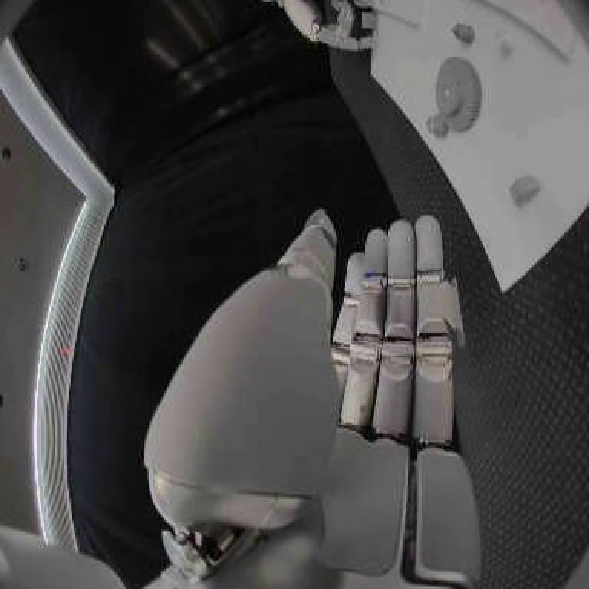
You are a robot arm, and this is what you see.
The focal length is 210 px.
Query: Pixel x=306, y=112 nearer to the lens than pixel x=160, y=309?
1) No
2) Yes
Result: 1
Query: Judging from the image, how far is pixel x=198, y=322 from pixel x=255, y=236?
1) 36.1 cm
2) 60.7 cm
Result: 1
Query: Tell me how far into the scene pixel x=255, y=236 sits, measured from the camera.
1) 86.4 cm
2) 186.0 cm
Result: 1
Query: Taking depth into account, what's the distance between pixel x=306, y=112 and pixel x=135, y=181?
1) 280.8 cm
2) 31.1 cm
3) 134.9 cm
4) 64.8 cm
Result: 3
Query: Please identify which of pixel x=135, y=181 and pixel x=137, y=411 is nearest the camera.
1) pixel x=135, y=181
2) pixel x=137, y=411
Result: 2
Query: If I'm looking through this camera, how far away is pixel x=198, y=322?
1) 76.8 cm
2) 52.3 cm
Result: 1
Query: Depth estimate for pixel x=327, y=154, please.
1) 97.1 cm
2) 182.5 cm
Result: 1
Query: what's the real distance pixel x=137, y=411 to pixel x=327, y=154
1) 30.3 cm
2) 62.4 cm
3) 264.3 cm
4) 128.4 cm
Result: 4
